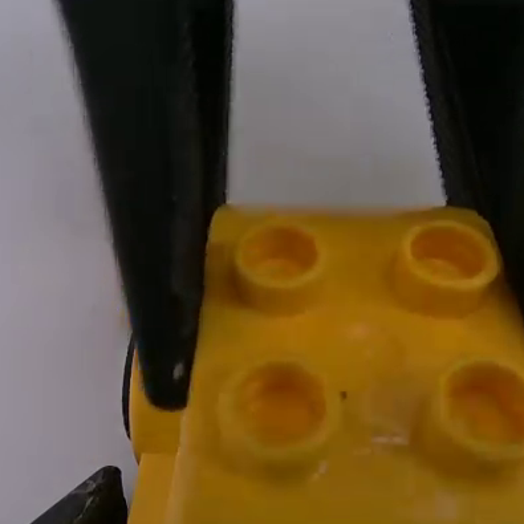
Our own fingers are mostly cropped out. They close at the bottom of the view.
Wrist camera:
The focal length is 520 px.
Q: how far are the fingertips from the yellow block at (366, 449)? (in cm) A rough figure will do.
6
